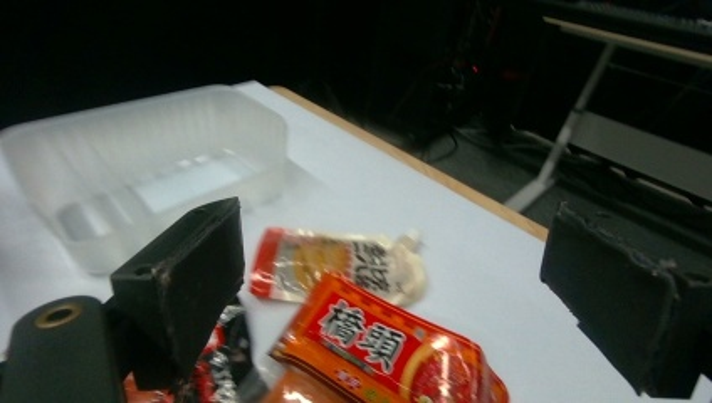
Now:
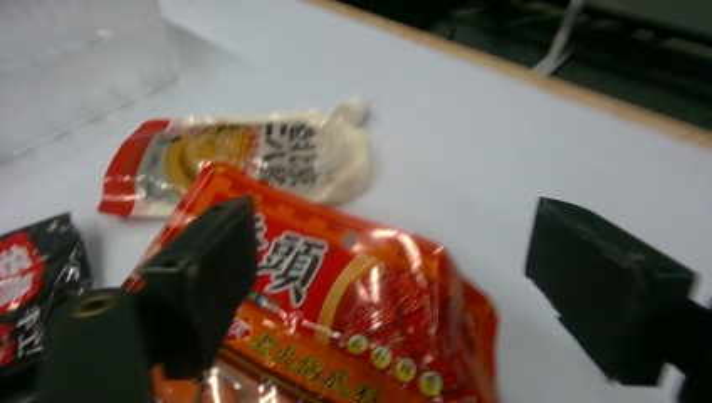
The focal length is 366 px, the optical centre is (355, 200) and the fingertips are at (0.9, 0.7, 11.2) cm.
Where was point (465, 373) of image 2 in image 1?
out of view
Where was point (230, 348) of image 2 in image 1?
[352, 394]
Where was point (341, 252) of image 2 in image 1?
[414, 341]
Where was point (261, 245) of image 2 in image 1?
[361, 330]
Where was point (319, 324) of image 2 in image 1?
[402, 386]
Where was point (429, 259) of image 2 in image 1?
[470, 351]
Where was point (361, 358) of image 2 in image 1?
out of view
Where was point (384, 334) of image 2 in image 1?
[442, 396]
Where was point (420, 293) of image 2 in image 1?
[465, 372]
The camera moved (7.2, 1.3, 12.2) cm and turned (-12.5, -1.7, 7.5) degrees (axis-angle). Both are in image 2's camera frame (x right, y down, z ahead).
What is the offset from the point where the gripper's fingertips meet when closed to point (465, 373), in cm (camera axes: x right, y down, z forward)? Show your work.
In image 1: out of view, so can't triangulate
Depth by eye ≈ 14.8 cm
Right of the camera = (x - centre x) · depth / focal length = (465 - 355) · 14.8 / 366 = 4.4 cm
Down from the camera = (y - centre y) · depth / focal length = (373 - 200) · 14.8 / 366 = 7.0 cm
From the fingertips = (right, down, depth) - fingertips = (4.4, 7.0, 14.8) - (0.9, 0.7, 11.2) = (3.5, 6.3, 3.6) cm
Between the fingers? no
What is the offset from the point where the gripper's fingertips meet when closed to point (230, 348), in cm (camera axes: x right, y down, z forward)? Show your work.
In image 1: (352, 394)
Lens distortion: small
Corrected for the turn = (352, 394) rotated by (12.5, 1.7, -7.5) degrees = (381, 300)
Disparity in x = 381 - 230 = 151 px
Pixels from centre = 381 - 355 = 26 px
Depth = (focal length · move right - pixels from centre · move ahead) / disparity = (366 · 7.2 - 26 · 12.2) / 151 = (2635.2 - 317.2) / 151 = 2318 / 151 = 15.4 cm
Right of the camera = (x - centre x) · depth / focal length = (230 - 355) · 15.4 / 366 = -5.3 cm
Down from the camera = (y - centre y) · depth / focal length = (348 - 200) · 15.4 / 366 = 6.2 cm
From the fingertips = (right, down, depth) - fingertips = (-5.3, 6.2, 15.4) - (0.9, 0.7, 11.2) = (-6.2, 5.5, 4.2) cm
Between the fingers? no
